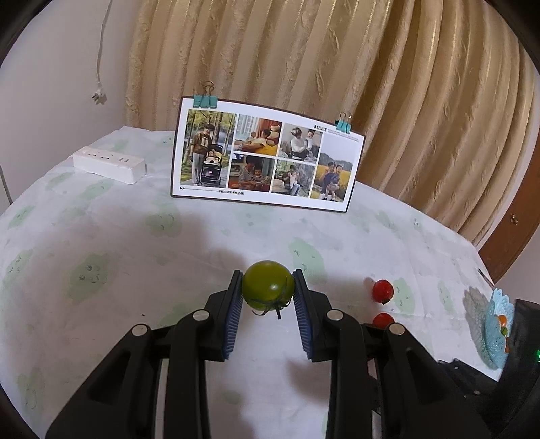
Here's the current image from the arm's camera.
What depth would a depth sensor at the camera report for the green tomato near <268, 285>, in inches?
4
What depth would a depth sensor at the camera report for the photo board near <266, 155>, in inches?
11
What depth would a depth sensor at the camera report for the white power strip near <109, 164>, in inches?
10
